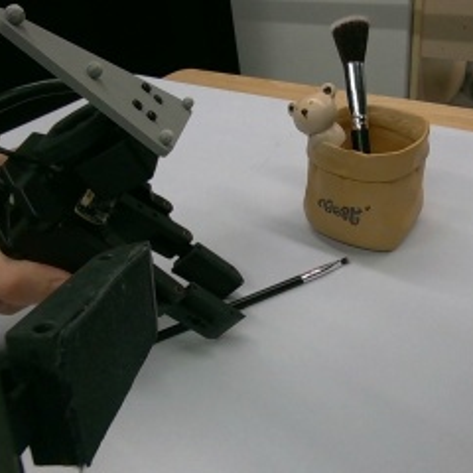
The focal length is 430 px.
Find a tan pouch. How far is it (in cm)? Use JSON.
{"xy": [363, 196], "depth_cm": 26.6}
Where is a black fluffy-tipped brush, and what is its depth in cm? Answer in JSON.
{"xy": [349, 28], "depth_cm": 28.5}
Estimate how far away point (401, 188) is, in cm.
26.4
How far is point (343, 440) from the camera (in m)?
0.20
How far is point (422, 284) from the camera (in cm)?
26.8
